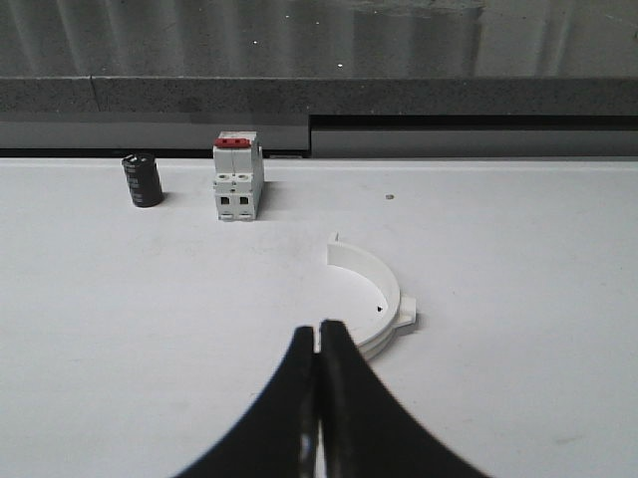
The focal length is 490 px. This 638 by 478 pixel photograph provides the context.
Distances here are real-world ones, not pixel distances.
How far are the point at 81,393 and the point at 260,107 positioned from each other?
0.330 metres

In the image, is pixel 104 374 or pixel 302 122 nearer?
pixel 104 374

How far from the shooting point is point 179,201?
49.2 cm

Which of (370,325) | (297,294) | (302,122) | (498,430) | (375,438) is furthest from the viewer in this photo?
(302,122)

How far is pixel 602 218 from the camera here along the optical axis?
0.457m

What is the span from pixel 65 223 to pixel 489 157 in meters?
0.454

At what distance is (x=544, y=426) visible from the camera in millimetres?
278

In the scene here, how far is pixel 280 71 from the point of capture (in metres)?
0.526

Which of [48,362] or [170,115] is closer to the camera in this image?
[48,362]

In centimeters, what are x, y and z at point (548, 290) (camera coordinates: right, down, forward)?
(17.7, 4.8, 37.5)

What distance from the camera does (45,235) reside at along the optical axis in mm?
449

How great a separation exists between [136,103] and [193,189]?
11.7 cm

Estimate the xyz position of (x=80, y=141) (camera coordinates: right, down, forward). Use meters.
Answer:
(-0.283, -0.103, 0.595)

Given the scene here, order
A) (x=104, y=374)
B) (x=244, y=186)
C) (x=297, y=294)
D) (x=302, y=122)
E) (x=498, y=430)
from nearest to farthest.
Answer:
(x=498, y=430), (x=104, y=374), (x=297, y=294), (x=244, y=186), (x=302, y=122)

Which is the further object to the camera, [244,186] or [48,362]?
[244,186]

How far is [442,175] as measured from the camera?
0.532m

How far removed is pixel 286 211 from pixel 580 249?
0.852 ft

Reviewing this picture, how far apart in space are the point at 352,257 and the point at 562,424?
0.587ft

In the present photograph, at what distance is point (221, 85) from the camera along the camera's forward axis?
0.511 meters

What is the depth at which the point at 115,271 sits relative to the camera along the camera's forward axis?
1.315 feet

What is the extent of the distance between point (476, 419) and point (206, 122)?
41.9cm

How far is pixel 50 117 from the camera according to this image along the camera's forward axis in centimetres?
57.6

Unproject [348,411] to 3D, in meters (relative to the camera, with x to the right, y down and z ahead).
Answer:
(0.005, 0.029, 0.077)
